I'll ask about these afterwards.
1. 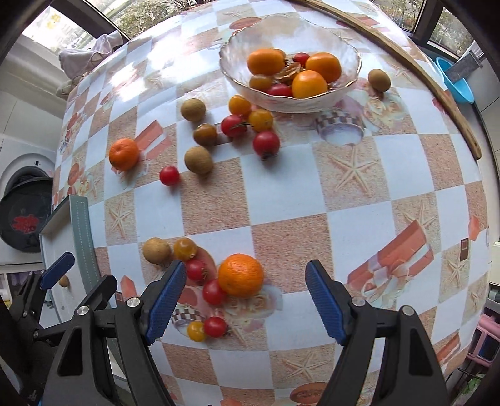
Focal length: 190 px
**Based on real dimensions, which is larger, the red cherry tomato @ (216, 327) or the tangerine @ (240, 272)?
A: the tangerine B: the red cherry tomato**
A

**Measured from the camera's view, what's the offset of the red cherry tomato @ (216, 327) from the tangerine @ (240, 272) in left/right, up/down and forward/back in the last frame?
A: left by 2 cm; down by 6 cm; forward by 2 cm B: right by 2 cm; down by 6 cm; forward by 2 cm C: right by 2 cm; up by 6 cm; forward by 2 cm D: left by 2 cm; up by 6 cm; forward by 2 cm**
A

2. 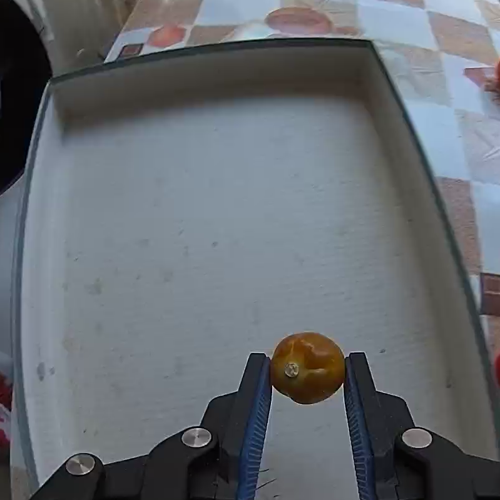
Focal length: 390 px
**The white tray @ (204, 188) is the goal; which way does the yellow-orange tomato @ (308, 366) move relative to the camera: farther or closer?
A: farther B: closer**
A

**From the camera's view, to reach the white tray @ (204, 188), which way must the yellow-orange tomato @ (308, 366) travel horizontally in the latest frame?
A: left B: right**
A

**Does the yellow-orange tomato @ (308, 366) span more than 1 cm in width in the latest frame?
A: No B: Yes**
B

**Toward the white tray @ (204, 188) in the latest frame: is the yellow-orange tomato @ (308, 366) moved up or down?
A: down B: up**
B

